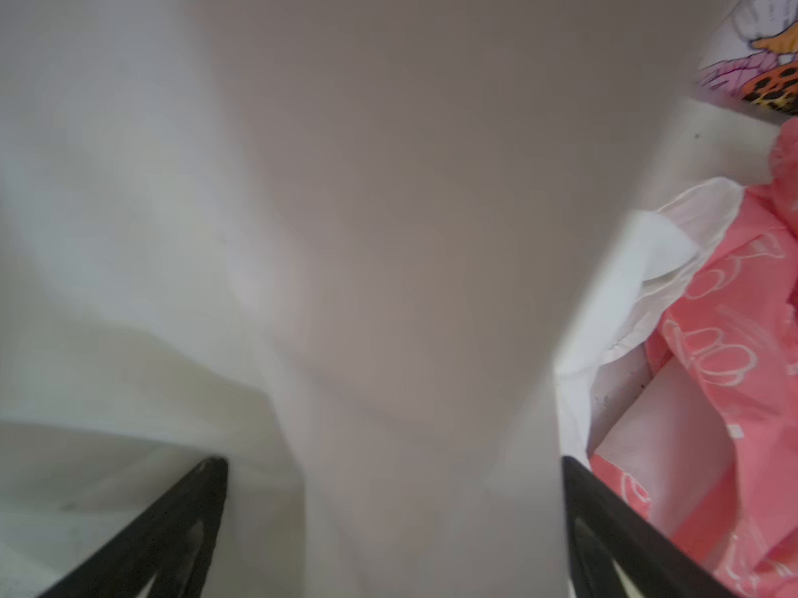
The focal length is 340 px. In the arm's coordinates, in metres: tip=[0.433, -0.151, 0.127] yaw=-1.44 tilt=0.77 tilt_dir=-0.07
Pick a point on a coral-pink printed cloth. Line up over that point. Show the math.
Coral-pink printed cloth: pixel (772, 325)
Going straight down, the gripper lands at: (353, 438)
Error right in the picture ≈ 0.231 m
Error up in the picture ≈ 0.056 m
Picture right, in the arm's axes = (cos(yaw), sin(yaw)) = (cos(-1.44), sin(-1.44)) = (0.130, -0.991)
Picture up, in the arm's axes = (-sin(yaw), cos(yaw)) = (0.991, 0.130)
Move = error right × picture right + error up × picture up = 0.231 × (0.130, -0.991) + 0.056 × (0.991, 0.130) = (0.086, -0.222) m
New position = tip + move = (0.433, -0.151) + (0.086, -0.222) = (0.519, -0.373) m
Length of the move = √(0.086² + (-0.222)²) = 0.238 m
Lined up to begin with (within 0.02 m)? 0.238 ≥ 0.02, so no
